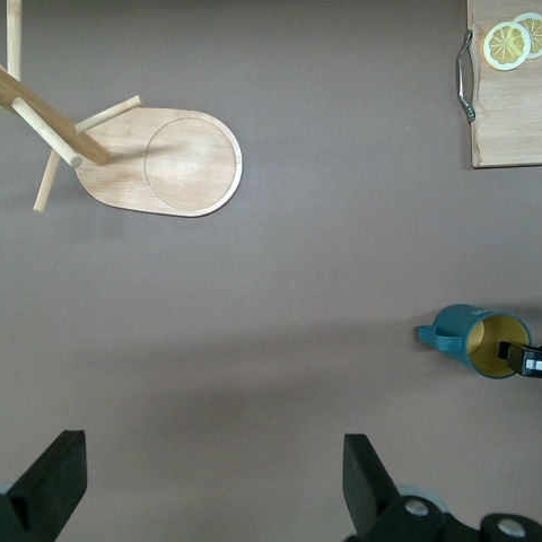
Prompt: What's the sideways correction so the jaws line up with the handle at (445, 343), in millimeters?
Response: 254 mm to the right, approximately.

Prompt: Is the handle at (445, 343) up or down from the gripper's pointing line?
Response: Move down.

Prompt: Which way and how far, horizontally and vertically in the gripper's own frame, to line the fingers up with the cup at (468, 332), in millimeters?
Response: The gripper should go 275 mm to the right and 36 mm down.

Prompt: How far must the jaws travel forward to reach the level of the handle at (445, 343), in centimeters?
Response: About 36 cm, forward only.

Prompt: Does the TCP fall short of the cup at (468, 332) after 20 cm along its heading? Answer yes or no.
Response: Yes.

